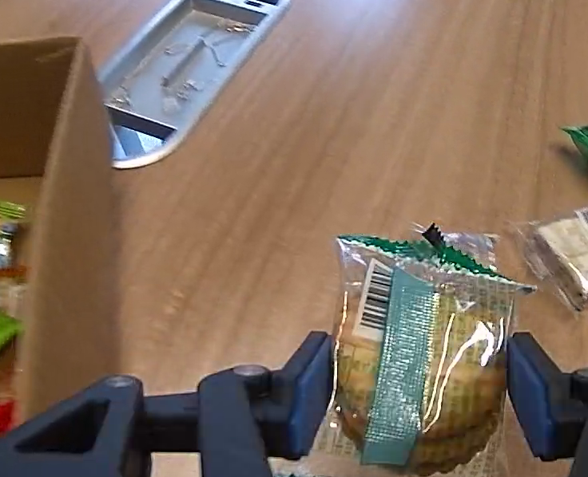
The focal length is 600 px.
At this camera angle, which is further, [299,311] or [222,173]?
[222,173]

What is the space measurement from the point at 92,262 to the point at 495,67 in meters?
0.348

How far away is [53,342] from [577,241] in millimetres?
284

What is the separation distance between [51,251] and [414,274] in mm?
134

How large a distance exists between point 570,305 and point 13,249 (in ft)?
1.032

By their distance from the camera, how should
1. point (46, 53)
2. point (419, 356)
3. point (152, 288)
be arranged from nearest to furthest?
point (419, 356)
point (46, 53)
point (152, 288)

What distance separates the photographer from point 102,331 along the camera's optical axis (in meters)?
0.270

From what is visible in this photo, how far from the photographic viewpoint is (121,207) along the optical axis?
34.2 centimetres

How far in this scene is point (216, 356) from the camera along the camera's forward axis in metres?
0.291

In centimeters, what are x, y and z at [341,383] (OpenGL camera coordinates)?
(1.1, -3.7, -14.8)

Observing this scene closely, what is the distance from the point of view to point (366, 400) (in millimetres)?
145

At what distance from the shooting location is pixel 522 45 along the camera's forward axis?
1.558ft

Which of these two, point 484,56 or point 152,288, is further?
point 484,56

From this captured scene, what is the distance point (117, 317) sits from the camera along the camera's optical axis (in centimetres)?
30.0

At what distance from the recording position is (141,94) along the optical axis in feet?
1.320

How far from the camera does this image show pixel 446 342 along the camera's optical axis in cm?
14.9

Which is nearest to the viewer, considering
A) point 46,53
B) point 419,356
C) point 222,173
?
point 419,356

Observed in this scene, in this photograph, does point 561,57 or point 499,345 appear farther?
point 561,57

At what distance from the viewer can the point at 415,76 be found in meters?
0.434

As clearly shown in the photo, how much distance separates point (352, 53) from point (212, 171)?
160mm

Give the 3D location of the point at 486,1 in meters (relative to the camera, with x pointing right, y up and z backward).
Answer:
(0.176, 0.226, -0.512)

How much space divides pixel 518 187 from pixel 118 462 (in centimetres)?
34.8

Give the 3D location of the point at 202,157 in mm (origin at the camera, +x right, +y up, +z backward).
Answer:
(-58, 50, -370)
